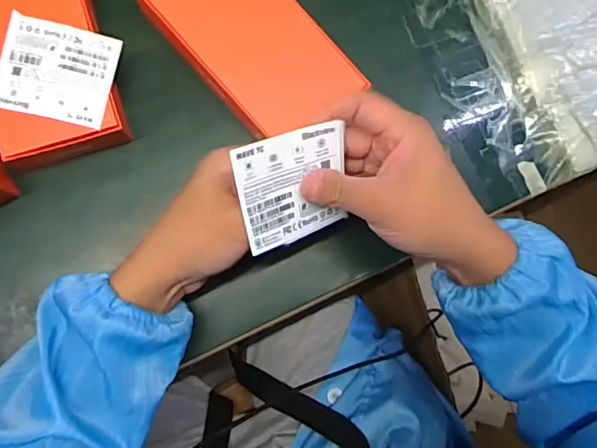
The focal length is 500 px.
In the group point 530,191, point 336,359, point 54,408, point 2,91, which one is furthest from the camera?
point 336,359

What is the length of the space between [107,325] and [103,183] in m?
0.14

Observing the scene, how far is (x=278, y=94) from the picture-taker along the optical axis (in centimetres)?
38.5

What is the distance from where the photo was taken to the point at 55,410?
0.30m

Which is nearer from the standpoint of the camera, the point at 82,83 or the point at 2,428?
the point at 2,428

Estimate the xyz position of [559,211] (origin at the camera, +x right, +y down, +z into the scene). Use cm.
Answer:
(44.1, -2.1, 85.9)

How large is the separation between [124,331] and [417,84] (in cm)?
32.6

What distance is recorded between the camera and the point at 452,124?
444 millimetres

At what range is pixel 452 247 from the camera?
0.33m

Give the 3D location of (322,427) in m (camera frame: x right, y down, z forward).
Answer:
(0.026, 0.225, 0.551)

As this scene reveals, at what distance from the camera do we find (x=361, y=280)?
431 millimetres

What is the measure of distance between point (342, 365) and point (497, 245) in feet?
1.04

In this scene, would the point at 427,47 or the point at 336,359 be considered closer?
the point at 427,47

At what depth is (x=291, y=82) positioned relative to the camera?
0.39m

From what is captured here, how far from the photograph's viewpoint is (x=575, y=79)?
46.3cm

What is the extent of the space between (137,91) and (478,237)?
0.29 metres

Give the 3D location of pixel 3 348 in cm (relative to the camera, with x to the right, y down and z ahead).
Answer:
(-23.6, 10.0, 38.7)

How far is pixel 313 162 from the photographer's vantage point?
0.33 meters

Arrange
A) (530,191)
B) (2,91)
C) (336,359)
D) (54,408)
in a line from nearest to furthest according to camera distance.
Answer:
(54,408), (2,91), (530,191), (336,359)

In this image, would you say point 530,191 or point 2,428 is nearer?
point 2,428

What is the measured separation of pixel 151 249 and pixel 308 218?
0.11 m

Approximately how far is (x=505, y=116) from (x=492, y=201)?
78 mm

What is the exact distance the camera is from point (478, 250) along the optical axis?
331 mm
